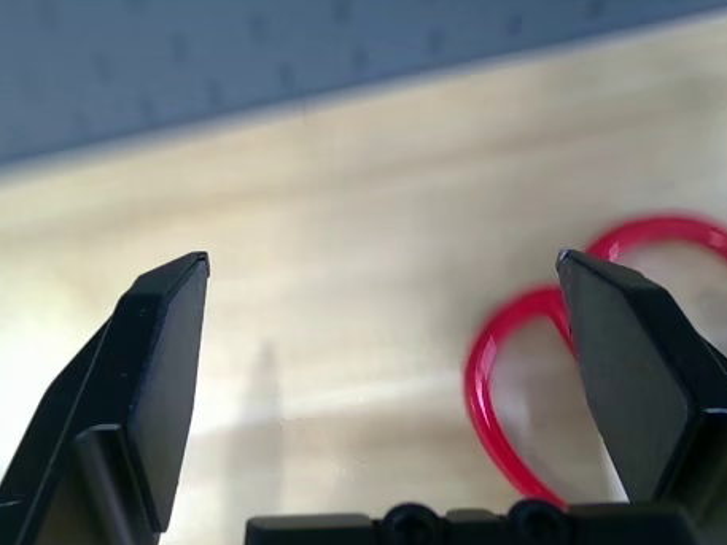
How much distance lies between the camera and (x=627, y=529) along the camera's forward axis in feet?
0.21

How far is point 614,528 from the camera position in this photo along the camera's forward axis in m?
0.06

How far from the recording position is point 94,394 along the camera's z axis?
0.273 ft

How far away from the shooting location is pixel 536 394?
0.17m

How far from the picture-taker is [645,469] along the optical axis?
9.4cm

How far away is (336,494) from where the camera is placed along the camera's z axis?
0.18 m

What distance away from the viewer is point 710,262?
17.3 centimetres

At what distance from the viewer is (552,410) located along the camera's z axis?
0.564 ft
